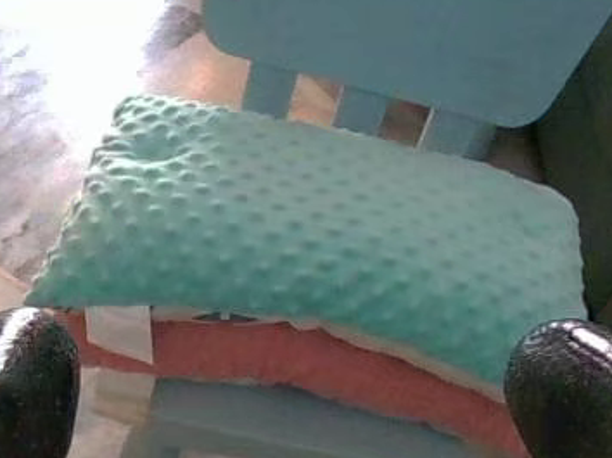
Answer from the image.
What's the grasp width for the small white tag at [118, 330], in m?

0.049 meters.

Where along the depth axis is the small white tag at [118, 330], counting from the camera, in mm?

529 millimeters.

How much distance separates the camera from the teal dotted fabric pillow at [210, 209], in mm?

525 millimeters.

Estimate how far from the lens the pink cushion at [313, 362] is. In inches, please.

22.4 inches.

